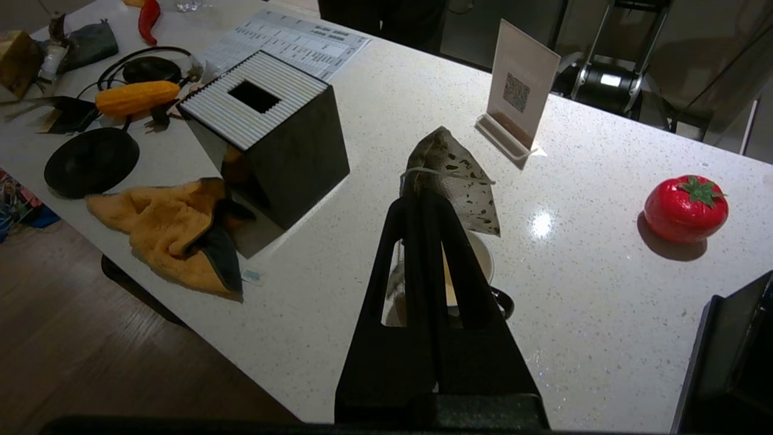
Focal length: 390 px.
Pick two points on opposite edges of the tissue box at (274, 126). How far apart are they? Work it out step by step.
Real size ≈ 19.6 cm
Endpoints: (234, 67), (321, 197)
Apparent size = √((321 − 234)² + (197 − 67)²) = 156 px
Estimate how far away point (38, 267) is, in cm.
160.4
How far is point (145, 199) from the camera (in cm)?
58.0
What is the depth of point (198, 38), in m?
0.838
